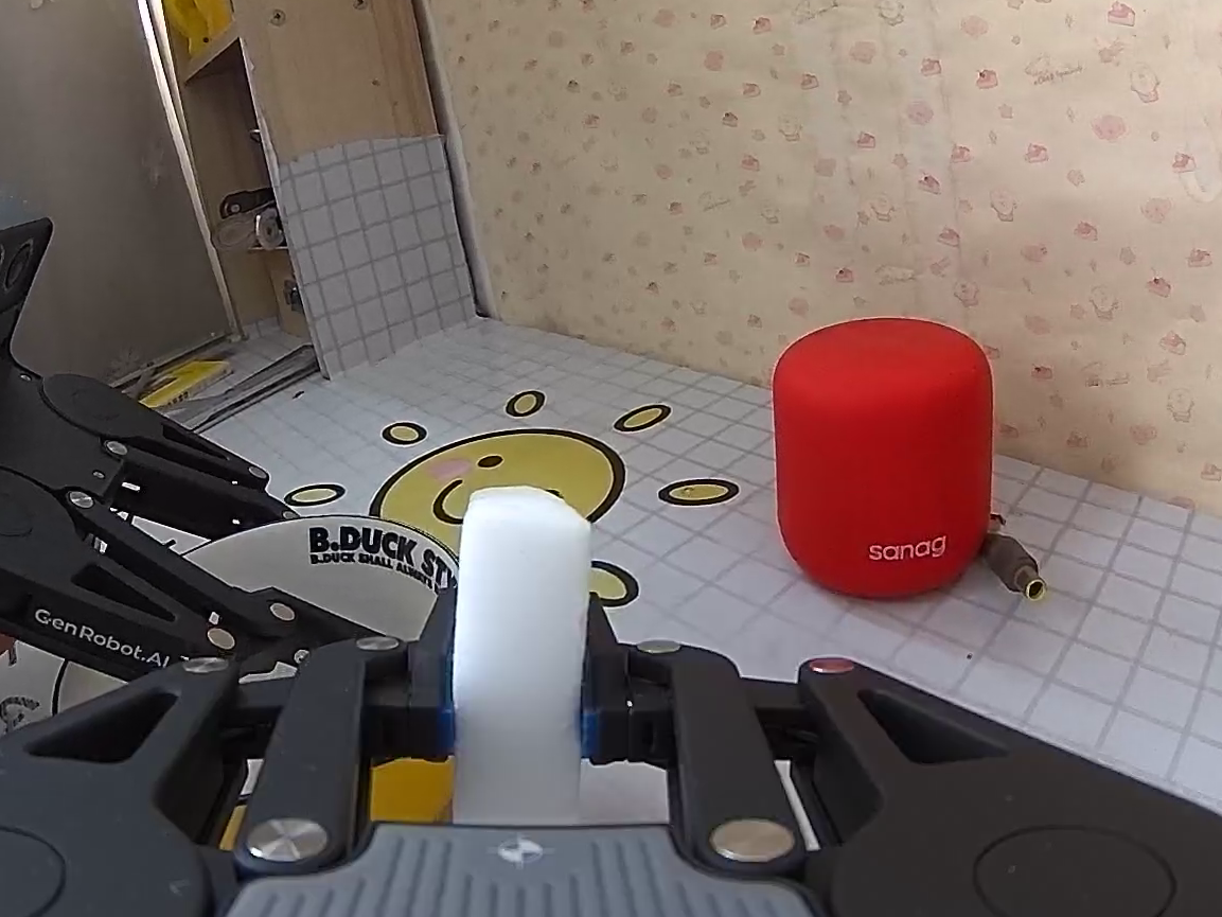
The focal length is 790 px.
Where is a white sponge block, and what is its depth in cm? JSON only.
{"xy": [524, 564], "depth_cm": 9.9}
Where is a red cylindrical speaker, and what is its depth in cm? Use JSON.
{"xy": [883, 406], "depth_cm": 21.9}
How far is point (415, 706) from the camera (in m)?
0.091
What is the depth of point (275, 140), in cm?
49.5
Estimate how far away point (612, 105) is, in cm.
42.3
